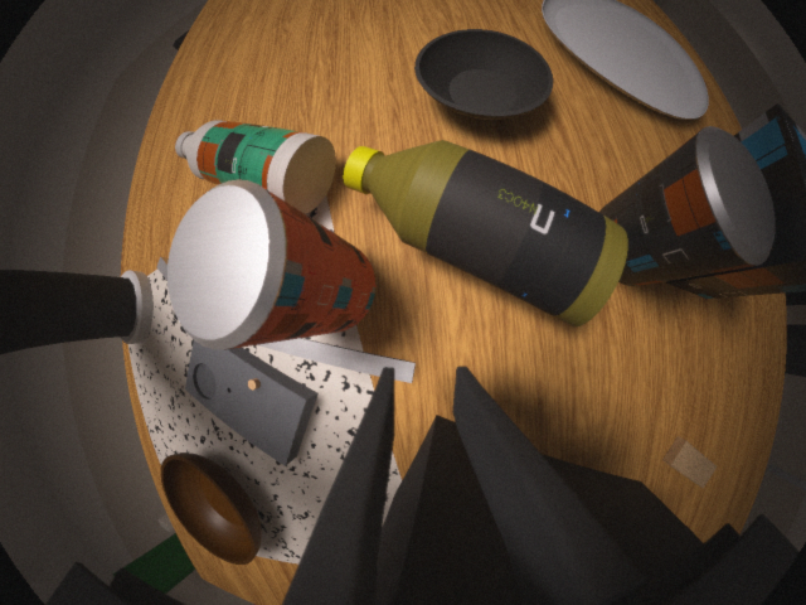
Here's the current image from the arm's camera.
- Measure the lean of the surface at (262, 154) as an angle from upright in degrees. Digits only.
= 85
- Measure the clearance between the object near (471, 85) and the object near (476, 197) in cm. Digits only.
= 3.5
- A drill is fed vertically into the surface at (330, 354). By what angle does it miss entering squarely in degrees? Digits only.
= 0
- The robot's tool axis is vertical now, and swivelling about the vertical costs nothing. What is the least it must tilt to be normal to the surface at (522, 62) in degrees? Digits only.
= 55
